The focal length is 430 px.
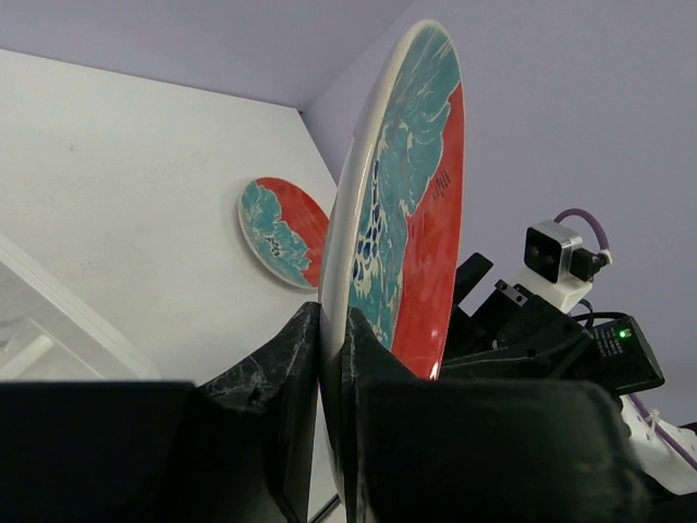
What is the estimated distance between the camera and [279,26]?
0.72 m

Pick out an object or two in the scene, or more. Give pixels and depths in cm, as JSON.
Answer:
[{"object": "plate", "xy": [408, 196], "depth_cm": 20.8}]

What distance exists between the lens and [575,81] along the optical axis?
0.70 metres

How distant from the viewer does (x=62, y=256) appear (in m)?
0.47

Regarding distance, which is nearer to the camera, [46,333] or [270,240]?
[46,333]

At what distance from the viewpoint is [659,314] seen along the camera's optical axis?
690mm

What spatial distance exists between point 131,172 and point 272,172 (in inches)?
10.96

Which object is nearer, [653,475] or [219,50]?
[653,475]

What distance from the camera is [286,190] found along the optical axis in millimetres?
774

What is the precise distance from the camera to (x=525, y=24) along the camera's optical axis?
0.73m

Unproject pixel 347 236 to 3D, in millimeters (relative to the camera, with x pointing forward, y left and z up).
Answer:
(117, 0, 8)

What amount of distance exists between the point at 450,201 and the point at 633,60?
0.63 m

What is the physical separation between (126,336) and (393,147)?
1.370ft

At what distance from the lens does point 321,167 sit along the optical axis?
0.94 metres

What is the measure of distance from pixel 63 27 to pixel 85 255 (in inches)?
12.08

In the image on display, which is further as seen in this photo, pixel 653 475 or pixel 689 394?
pixel 689 394

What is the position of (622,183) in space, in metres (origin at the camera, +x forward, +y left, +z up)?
(0.689, -0.446, 0.133)

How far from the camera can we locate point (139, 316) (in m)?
0.50
